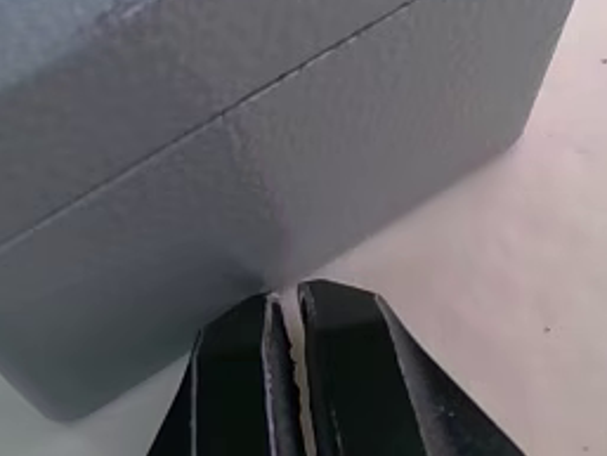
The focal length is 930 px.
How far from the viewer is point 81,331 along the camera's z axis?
0.083m

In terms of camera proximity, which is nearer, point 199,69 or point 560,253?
point 199,69

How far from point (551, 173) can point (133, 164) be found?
0.063 metres

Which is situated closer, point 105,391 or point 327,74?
point 327,74

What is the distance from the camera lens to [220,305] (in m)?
0.099

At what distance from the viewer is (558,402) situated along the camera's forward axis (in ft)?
0.335

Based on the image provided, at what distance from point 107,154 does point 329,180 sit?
2.8 cm

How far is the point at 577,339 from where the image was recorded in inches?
4.17

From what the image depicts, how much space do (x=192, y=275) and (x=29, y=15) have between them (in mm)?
36

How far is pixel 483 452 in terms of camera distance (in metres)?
0.072

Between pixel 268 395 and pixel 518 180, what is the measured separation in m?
0.048

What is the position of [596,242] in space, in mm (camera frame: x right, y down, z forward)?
(34, 2, 112)

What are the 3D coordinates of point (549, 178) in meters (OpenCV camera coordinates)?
(0.030, -0.006, 0.115)

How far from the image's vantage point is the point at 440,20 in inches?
3.07

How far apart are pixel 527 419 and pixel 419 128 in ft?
0.111

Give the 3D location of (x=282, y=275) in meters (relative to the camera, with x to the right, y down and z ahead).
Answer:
(-0.002, 0.005, 0.103)

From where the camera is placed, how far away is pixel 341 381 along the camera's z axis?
3.13 inches

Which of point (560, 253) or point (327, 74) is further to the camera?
point (560, 253)

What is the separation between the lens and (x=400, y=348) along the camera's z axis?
84 mm

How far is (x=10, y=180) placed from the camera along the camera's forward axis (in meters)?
0.063
